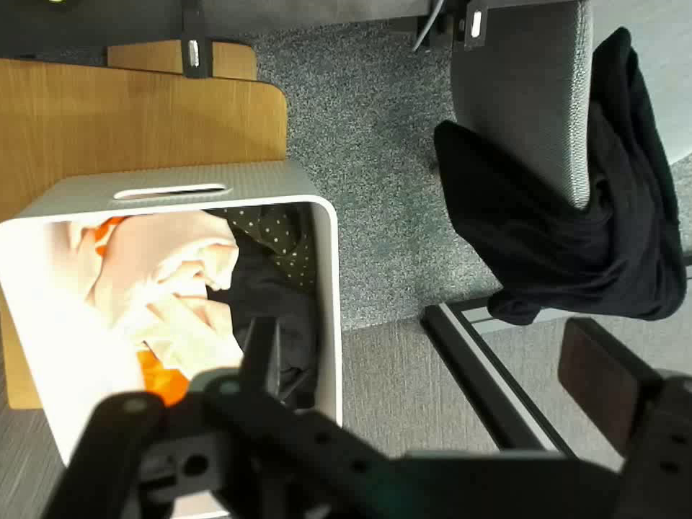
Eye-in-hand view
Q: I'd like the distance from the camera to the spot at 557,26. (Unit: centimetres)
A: 53.1 cm
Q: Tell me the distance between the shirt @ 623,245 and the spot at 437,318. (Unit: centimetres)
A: 104.0 cm
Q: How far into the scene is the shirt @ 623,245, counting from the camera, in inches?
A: 22.3 in
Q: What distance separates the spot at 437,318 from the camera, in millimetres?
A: 1587 mm
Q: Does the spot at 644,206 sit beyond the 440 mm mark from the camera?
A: yes
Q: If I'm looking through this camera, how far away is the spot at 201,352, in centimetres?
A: 54.1 cm
